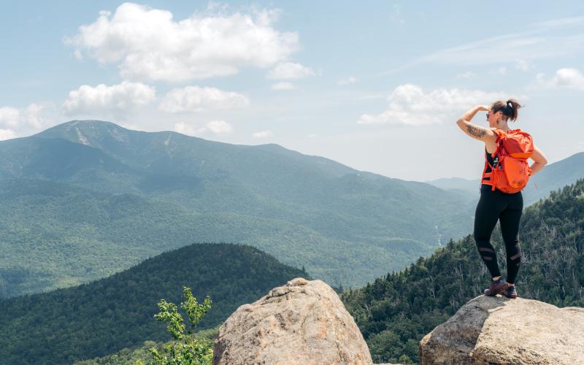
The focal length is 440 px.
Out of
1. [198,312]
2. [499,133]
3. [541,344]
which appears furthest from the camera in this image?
[198,312]

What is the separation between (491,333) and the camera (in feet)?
30.9

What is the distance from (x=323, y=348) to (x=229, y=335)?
248cm

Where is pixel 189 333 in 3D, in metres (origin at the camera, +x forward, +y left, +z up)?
(30.08, 6.97, -10.24)

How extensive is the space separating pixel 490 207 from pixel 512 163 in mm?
1176

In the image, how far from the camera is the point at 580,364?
8.24 m

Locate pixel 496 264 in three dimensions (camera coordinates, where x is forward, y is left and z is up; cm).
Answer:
(1113, -515, -206)

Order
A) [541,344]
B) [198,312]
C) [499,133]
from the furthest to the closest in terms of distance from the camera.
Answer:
1. [198,312]
2. [499,133]
3. [541,344]

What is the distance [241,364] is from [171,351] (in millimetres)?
24334

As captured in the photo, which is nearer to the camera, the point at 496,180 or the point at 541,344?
the point at 541,344

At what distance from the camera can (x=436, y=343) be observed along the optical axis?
409 inches

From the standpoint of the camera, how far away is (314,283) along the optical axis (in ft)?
39.2

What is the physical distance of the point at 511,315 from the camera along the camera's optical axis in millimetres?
9867

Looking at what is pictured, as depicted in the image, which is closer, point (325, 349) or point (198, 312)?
point (325, 349)

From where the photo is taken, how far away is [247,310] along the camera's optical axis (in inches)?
450

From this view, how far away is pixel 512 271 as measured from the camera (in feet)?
37.3

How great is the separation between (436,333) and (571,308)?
147 inches

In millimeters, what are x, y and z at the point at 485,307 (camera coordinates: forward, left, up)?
(10539, -4596, -2980)

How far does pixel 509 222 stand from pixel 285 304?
19.3 ft

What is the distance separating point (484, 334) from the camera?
9469mm

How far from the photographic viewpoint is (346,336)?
10.1 m

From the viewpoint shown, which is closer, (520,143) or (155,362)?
(520,143)

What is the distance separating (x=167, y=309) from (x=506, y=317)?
2494cm
